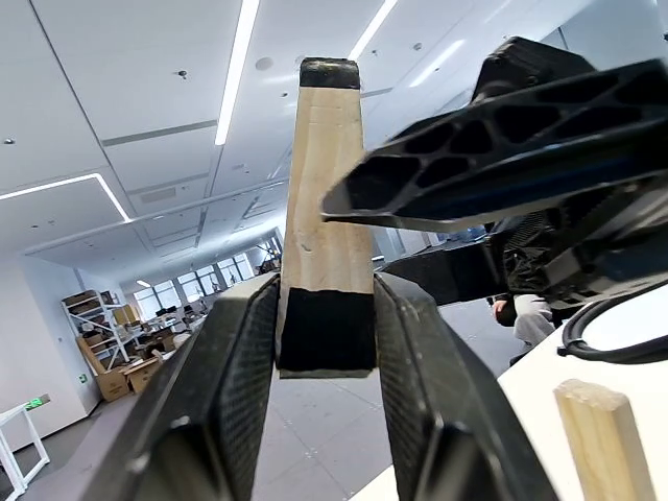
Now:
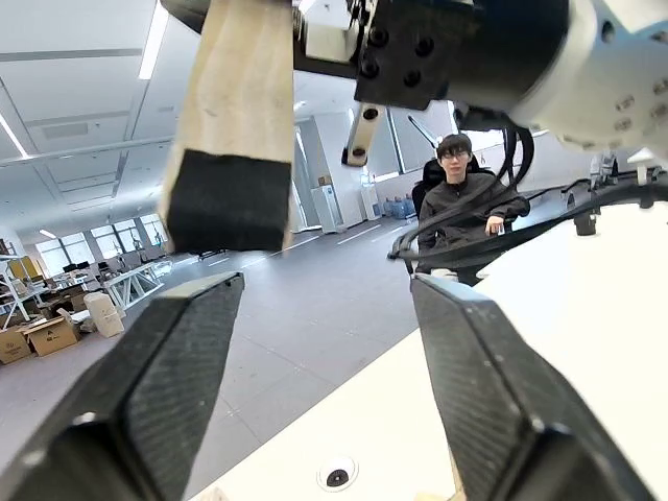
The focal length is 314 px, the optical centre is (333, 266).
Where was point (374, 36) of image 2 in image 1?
moved
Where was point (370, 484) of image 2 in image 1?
out of view
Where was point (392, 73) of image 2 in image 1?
moved
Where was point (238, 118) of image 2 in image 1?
moved
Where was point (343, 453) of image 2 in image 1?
out of view
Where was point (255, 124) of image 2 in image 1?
moved
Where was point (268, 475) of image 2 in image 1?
out of view
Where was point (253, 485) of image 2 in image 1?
out of view
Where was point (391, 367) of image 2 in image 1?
hidden
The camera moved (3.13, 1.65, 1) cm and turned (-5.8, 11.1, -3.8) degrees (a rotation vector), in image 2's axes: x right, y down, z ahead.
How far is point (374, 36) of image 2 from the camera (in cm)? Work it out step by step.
Same point in image 1: it moved, so can't triangulate
Depth: about 11.6 cm
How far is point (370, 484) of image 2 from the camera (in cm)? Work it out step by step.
Same point in image 1: out of view, so can't triangulate
Depth: about 39.7 cm
